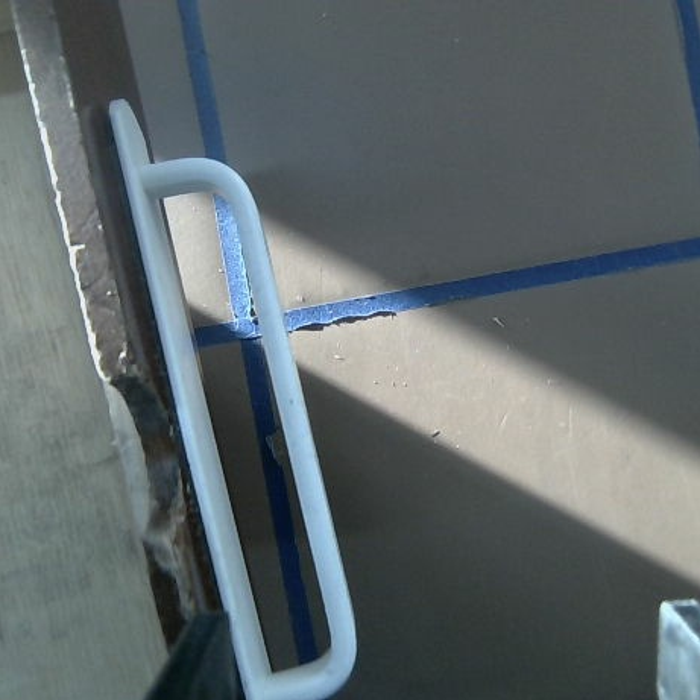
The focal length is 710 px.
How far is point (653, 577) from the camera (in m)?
0.337
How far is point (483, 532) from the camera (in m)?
0.341
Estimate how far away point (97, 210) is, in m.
0.171
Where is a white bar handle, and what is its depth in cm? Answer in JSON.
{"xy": [289, 690], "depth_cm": 20.4}
